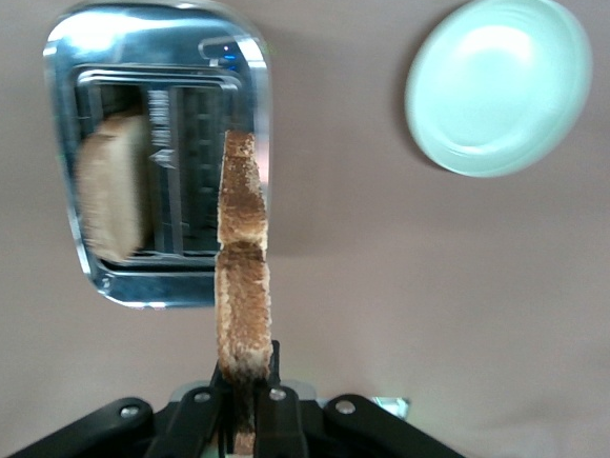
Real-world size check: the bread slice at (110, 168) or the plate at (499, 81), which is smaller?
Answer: The bread slice.
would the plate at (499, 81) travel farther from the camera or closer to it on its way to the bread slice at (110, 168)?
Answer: Closer.
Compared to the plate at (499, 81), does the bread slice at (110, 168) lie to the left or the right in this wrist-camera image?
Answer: Left.
